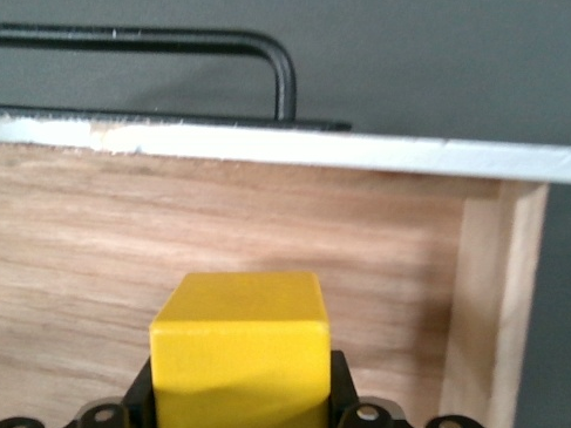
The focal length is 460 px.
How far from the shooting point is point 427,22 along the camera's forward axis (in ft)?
0.908

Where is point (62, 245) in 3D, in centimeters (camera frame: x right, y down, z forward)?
(-10.7, 1.5, 21.2)

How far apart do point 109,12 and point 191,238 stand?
17.2cm

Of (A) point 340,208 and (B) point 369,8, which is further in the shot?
(B) point 369,8

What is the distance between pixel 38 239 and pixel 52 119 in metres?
0.097

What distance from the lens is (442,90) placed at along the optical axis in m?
0.284

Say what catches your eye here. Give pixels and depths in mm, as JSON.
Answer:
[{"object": "block", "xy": [239, 369], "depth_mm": 123}]

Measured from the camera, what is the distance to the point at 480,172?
0.129m

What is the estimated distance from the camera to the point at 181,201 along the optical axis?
0.671 ft

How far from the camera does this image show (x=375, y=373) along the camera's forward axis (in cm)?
21.3

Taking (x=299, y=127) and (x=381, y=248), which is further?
(x=381, y=248)

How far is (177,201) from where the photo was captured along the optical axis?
205 mm

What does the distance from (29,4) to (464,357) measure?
12.59 inches

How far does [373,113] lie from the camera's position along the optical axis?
0.946 feet

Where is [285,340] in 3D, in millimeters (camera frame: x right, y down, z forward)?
(0, 34, 123)

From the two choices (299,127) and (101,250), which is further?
(101,250)

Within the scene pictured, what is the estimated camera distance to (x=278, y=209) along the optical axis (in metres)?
0.202

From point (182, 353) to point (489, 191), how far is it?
122 millimetres
